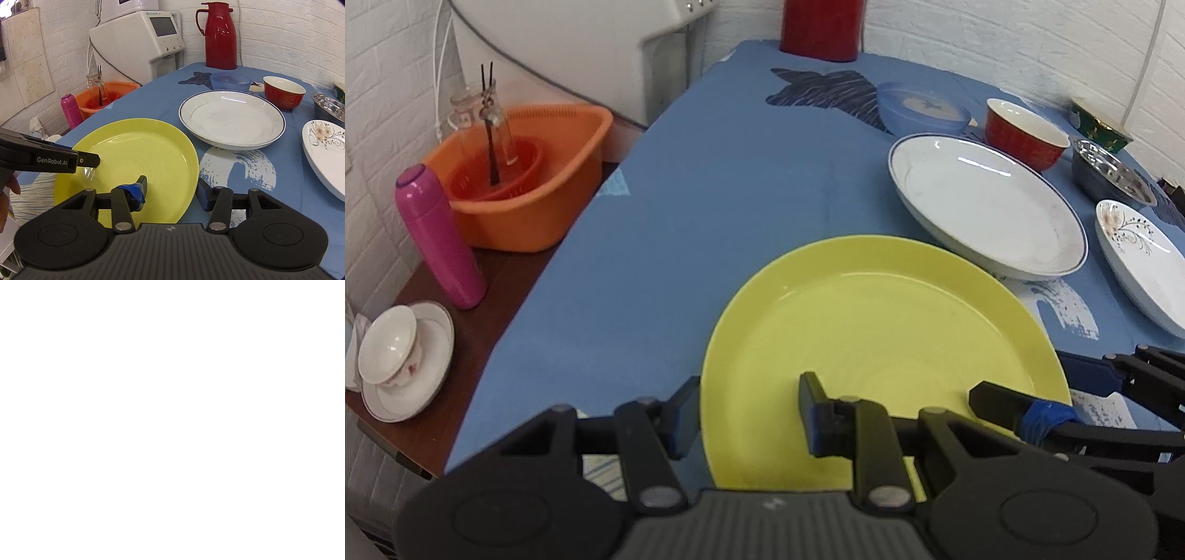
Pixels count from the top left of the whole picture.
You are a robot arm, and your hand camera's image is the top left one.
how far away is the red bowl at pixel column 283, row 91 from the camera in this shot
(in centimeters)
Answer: Roughly 24.6 centimeters from the viewpoint.
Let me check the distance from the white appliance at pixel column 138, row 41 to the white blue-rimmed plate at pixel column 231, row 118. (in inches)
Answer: Straight line: 20.8 inches.
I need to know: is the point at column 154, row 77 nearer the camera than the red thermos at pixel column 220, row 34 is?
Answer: no
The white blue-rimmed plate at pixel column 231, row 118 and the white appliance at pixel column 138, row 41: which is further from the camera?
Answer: The white appliance, I'd say.
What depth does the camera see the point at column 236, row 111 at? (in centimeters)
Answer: 27.3 centimeters or so.
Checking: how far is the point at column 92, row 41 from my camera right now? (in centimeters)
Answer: About 66.5 centimeters.
